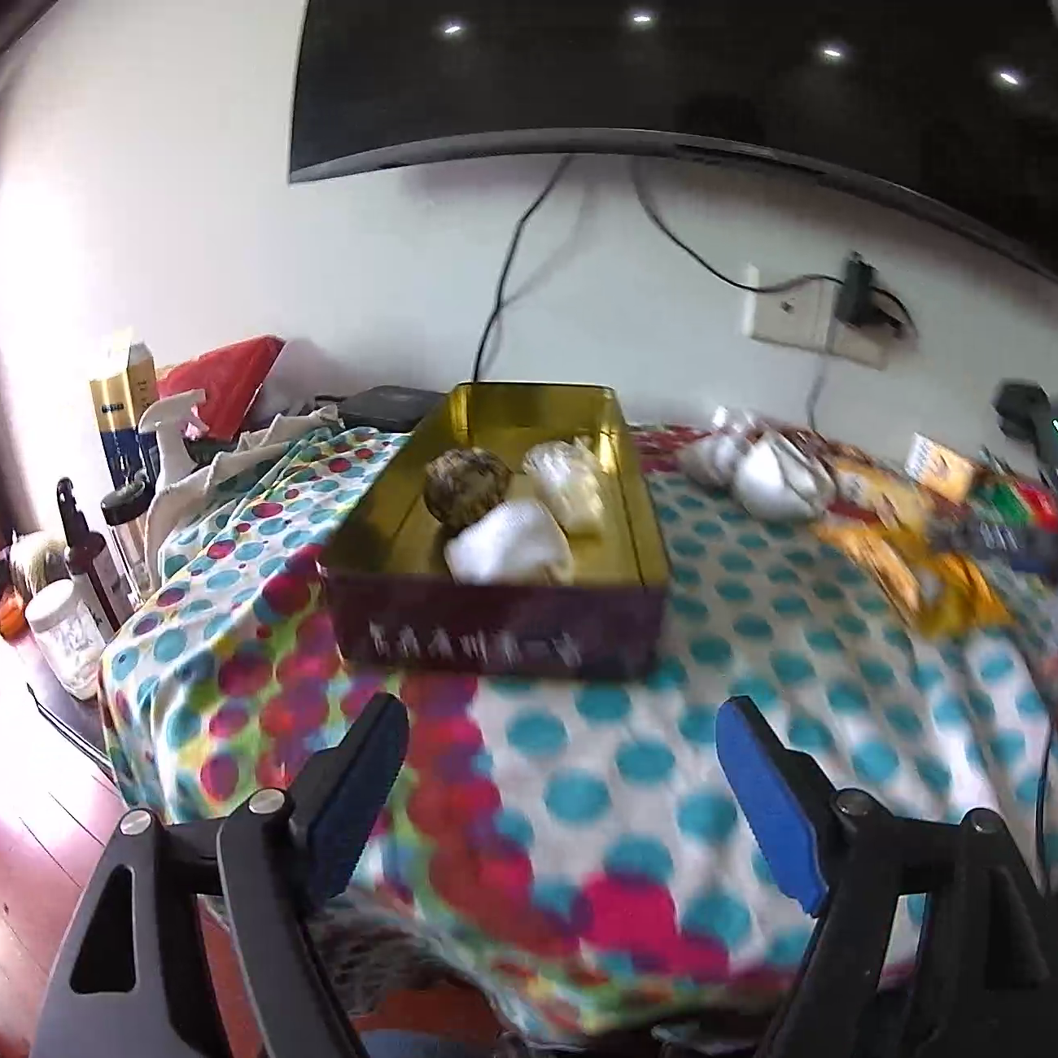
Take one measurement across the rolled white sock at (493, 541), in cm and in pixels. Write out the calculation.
Physical size ≈ 5.9 cm
Opposite edges: (446, 544), (565, 537)
Apparent size = √((565 − 446)² + (544 − 537)²) = 119 px
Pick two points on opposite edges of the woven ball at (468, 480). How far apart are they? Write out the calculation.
Physical size ≈ 5.5 cm
Opposite edges: (427, 510), (500, 458)
Apparent size = √((500 − 427)² + (510 − 458)²) = 90 px
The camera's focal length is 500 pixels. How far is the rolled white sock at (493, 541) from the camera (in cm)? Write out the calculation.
Distance = focal length × physical size / apparent size = 500 × 5.9 / 119 = 24.8 cm
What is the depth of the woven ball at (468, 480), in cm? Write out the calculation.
Distance = focal length × physical size / apparent size = 500 × 5.5 / 90 = 30.6 cm
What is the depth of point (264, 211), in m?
0.468
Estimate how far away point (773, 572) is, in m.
0.305
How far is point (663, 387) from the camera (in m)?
0.541
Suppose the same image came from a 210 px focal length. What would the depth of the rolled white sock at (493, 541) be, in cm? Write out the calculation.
Distance = focal length × physical size / apparent size = 210 × 5.9 / 119 = 10.4 cm
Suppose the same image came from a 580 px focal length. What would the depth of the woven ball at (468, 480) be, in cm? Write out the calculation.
Distance = focal length × physical size / apparent size = 580 × 5.5 / 90 = 35.4 cm
